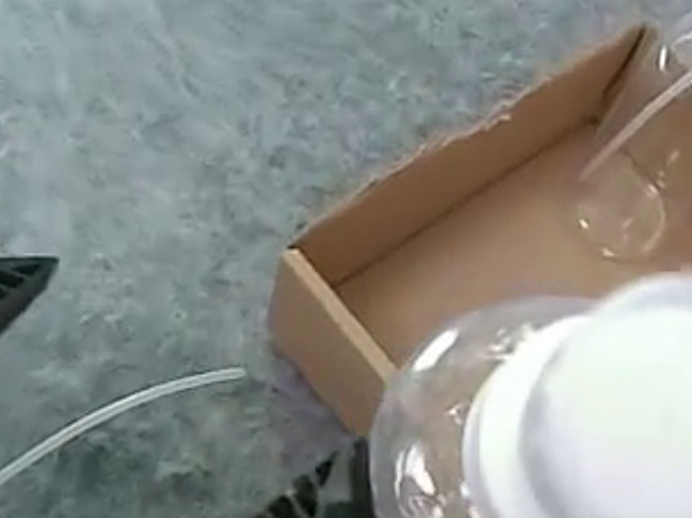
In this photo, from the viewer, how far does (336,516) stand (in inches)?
4.68

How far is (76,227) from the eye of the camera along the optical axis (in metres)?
0.349

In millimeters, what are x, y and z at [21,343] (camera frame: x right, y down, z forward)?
(-94, 25, 326)

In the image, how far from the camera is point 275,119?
0.383 m

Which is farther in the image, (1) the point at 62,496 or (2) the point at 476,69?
(2) the point at 476,69

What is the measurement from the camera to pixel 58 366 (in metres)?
0.323

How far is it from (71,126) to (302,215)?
8.1 cm

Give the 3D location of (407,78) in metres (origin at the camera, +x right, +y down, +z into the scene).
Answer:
(0.024, -0.070, 0.403)

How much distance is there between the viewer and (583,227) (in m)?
0.384

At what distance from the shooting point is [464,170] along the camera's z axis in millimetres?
355

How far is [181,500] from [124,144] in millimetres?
129

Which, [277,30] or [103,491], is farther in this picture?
[277,30]

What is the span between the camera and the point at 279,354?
1.098 ft

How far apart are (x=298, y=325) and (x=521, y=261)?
0.333 ft

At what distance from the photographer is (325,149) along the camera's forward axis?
0.381 metres

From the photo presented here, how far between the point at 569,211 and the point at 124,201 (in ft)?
0.521
